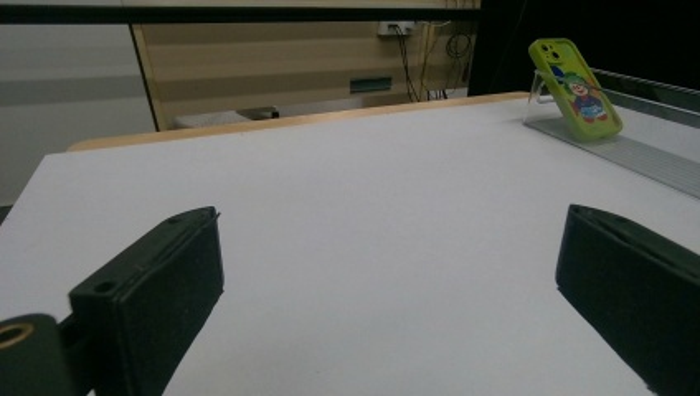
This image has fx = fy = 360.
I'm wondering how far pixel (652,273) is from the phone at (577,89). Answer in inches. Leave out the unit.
18.8

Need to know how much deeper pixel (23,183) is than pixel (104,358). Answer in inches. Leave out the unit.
46.8

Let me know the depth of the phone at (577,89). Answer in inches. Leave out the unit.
17.9

